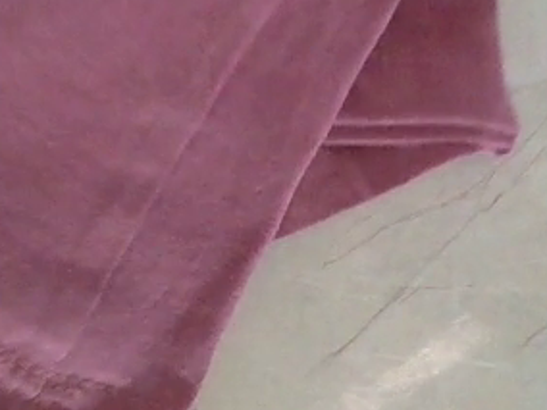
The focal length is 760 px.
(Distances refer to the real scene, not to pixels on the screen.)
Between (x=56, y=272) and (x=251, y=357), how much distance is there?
4.5 centimetres

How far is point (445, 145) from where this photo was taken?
160 millimetres

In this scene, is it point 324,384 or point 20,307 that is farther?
point 324,384

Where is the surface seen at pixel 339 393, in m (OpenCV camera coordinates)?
(0.015, 0.042, 0.167)

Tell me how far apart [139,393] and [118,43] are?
68mm

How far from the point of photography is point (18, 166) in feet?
0.45

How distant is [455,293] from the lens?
0.580 ft

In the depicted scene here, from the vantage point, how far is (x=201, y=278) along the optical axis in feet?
0.49

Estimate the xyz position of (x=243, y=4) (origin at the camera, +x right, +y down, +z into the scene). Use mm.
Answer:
(-6, -38, 145)

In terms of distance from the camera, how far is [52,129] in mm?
138

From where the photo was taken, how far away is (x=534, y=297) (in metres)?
0.18

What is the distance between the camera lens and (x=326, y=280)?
166 mm

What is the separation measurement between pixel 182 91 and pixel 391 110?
0.04 metres

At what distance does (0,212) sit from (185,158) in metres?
0.04

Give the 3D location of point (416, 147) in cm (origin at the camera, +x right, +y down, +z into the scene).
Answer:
(3.0, -1.2, 16.0)

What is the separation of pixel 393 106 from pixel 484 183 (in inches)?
1.58

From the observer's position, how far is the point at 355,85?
15.3 cm

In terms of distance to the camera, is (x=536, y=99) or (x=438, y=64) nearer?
(x=438, y=64)

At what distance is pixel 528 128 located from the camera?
0.18 meters

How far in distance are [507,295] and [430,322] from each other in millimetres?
22

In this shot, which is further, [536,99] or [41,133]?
[536,99]
